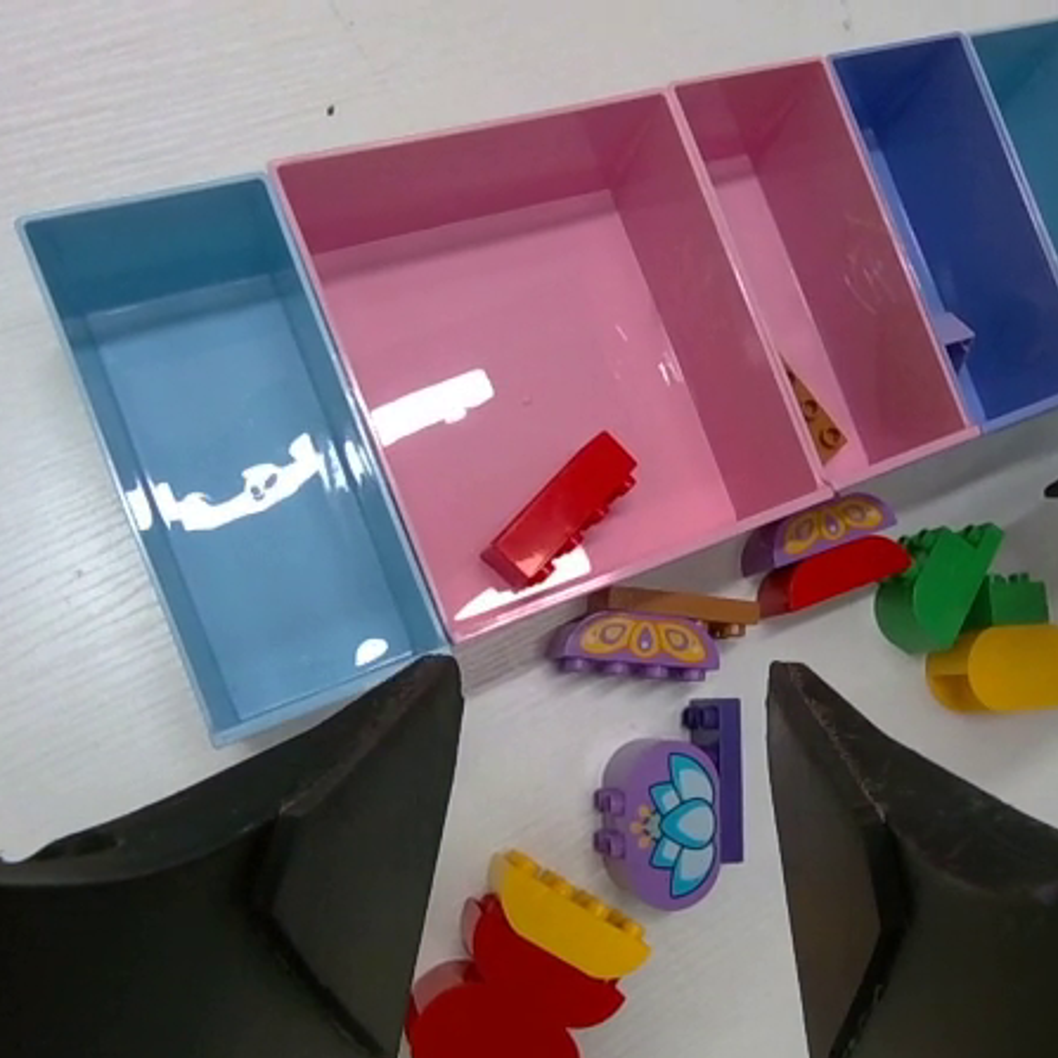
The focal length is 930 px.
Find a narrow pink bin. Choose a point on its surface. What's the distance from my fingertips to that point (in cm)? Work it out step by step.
Where the fingertips would meet: pixel (609, 681), depth ≈ 14.9 cm
Narrow pink bin: pixel (782, 214), depth ≈ 42.5 cm
Forward = object depth - fingertip depth = 42.5 - 14.9 = 27.6 cm
Right of the fingertips ≈ 6.9 cm
Down from the fingertips ≈ -18.3 cm
Distance = sqrt(forward^2 + right^2 + down^2) = sqrt(27.6^2 + 6.9^2 + (-18.3)^2) = 33.8 cm
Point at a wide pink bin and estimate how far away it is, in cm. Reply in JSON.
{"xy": [519, 285], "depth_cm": 39.2}
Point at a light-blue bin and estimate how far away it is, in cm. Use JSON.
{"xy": [209, 427], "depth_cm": 34.4}
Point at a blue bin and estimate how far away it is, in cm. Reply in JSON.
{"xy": [957, 214], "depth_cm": 43.2}
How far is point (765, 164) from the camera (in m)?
0.421
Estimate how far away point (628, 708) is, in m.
0.386
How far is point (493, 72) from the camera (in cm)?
40.5
